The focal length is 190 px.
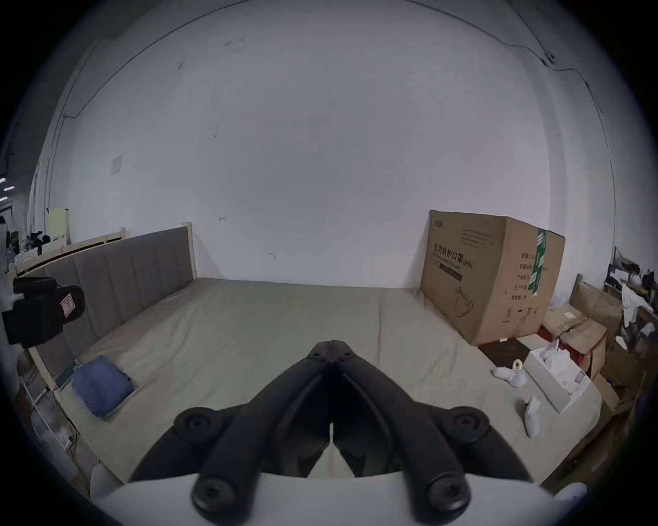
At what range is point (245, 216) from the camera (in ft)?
3.486

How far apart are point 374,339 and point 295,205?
0.794 meters

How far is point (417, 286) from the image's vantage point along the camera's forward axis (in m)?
1.150

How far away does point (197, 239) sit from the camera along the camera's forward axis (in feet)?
3.619

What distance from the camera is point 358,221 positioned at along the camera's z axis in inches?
41.64

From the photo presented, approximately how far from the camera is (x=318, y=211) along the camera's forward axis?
104.7 cm

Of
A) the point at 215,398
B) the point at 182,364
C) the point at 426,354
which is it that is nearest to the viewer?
the point at 215,398

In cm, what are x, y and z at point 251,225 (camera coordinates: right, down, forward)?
(-45.7, -22.4, 107.6)

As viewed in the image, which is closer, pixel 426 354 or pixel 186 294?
pixel 426 354

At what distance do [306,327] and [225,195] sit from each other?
90.8cm

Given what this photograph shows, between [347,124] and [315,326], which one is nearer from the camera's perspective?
[315,326]

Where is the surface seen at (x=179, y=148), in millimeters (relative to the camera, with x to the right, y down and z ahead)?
(-1037, -796, 928)

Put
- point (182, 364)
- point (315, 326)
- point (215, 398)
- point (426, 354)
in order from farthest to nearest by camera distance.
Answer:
point (315, 326) > point (426, 354) > point (182, 364) > point (215, 398)

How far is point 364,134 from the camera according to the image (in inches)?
36.17

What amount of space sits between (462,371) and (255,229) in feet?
3.894

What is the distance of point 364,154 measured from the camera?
954mm

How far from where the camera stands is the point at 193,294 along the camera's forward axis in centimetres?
89.1

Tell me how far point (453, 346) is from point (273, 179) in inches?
46.22

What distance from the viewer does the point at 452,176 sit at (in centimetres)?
94.5

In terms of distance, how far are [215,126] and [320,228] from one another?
3.207 ft

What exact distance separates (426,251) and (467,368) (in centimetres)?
76.6

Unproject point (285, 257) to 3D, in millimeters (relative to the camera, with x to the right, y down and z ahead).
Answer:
(-254, -38, 1121)

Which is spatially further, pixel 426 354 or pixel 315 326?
pixel 315 326
